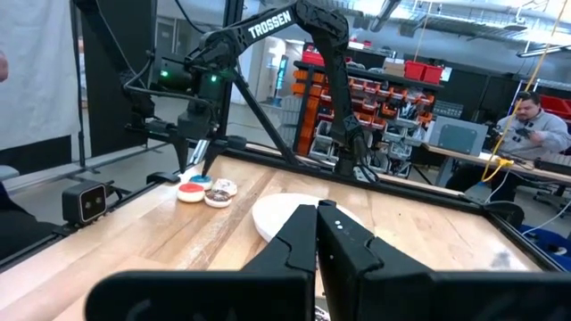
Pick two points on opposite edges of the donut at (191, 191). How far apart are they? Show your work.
Physical size: about 4.7 cm
Edge pixels: (177, 192), (204, 192)
Apparent size = 204 - 177 = 27 px
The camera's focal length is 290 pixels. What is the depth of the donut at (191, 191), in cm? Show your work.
Distance = focal length * physical size / apparent size = 290 * 4.7 / 27 = 50.5 cm
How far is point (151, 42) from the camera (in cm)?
272.4
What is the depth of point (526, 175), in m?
2.04
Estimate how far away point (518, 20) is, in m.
3.67
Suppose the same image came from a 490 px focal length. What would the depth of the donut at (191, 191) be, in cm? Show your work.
Distance = focal length * physical size / apparent size = 490 * 4.7 / 27 = 85.3 cm
